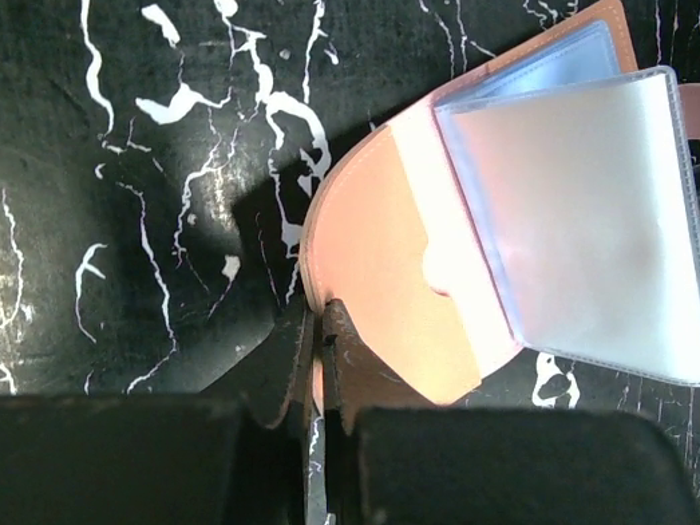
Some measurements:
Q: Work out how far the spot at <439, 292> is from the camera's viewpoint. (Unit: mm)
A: 178
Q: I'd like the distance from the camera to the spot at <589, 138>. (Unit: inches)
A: 5.2
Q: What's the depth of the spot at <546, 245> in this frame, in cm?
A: 16.1
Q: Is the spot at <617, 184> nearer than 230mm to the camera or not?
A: yes
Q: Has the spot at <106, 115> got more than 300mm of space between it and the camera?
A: no
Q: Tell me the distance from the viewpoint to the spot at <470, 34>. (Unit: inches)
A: 6.6
